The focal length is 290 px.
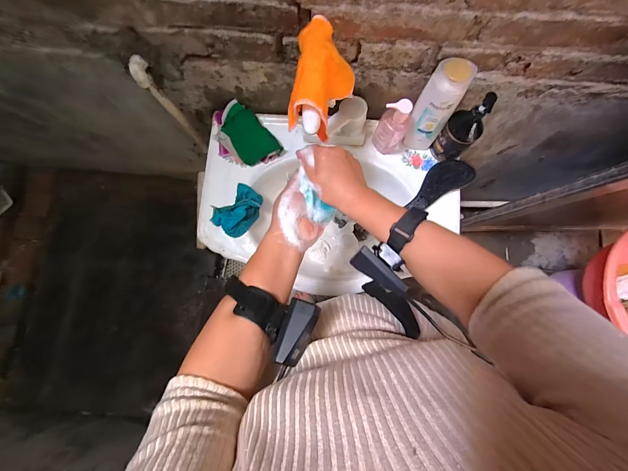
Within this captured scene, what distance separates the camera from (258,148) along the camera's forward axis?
0.680 metres

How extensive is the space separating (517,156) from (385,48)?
23.50 inches

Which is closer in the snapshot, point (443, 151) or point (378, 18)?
point (378, 18)

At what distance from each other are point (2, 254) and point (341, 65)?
6.033ft

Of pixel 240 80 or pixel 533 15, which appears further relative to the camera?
pixel 240 80

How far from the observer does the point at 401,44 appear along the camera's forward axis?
1.528 ft

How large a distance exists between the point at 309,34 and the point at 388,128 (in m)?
0.254

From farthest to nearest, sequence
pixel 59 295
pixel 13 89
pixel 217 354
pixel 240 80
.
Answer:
pixel 59 295 → pixel 13 89 → pixel 240 80 → pixel 217 354

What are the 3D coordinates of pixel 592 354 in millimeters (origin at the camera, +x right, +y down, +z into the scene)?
(180, 76, 185)

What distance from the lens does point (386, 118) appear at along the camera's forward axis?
57.7 cm

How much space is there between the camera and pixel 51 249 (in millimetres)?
1431

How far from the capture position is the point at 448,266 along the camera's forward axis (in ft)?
0.999

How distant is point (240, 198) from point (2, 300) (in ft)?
5.061

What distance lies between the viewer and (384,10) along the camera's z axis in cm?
40.7

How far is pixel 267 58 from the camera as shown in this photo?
52.3 centimetres

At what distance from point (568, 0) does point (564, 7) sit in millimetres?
12

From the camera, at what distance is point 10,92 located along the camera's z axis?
792 mm

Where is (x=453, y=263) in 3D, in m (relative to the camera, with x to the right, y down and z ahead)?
(0.146, 0.029, 0.301)

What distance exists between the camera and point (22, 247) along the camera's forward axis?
1.453 m

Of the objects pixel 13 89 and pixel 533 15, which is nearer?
pixel 533 15

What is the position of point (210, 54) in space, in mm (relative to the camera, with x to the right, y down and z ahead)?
(-196, -344, 544)

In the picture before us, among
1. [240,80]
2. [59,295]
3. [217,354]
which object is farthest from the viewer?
[59,295]

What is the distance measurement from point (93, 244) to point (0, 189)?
20.53 inches
